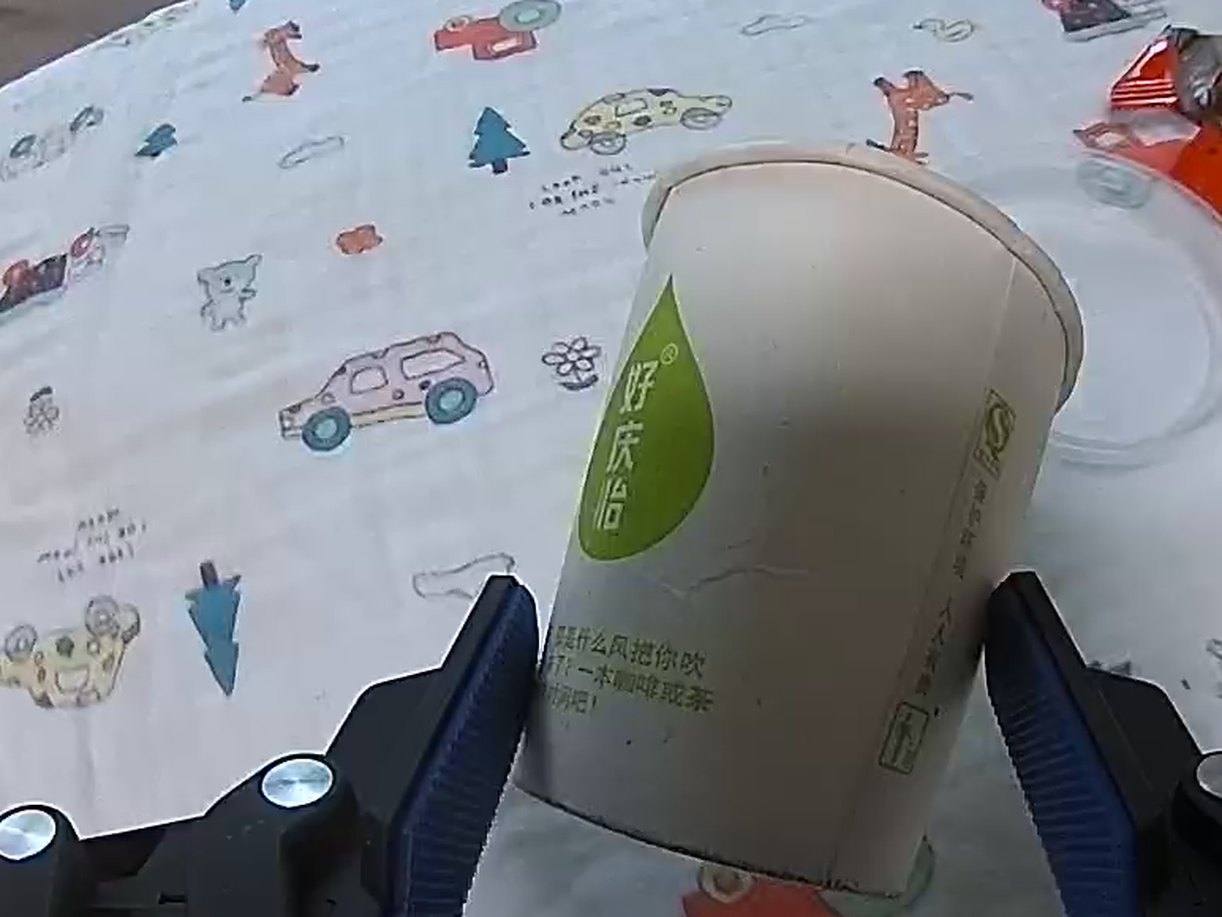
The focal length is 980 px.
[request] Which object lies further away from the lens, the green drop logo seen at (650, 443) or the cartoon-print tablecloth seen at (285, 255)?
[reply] The cartoon-print tablecloth
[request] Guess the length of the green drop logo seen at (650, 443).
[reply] Roughly 2.6 centimetres
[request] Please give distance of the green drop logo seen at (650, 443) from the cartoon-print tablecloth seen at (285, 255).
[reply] Roughly 19.4 centimetres
